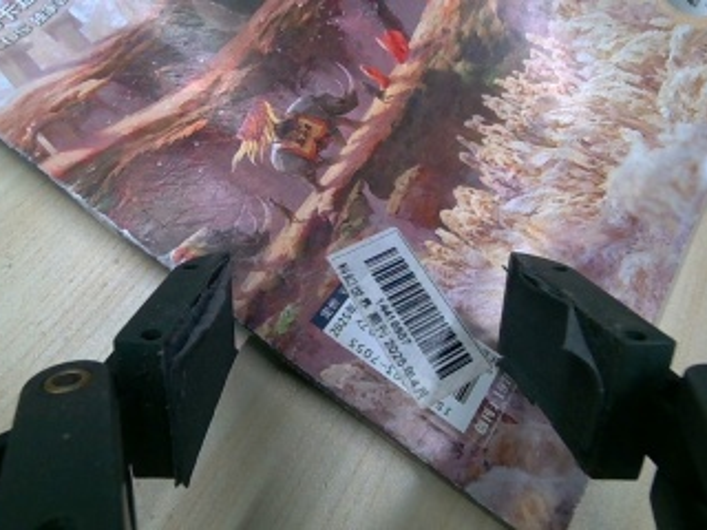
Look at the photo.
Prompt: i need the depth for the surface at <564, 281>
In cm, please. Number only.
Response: 7.7

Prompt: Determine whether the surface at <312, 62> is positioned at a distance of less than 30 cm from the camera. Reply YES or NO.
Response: YES.

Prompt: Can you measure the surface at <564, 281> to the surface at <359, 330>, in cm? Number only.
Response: 4.8

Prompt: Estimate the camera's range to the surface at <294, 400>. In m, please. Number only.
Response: 0.105

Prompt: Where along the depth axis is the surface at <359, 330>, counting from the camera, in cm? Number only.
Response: 11.1

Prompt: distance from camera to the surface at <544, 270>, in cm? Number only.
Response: 8.2

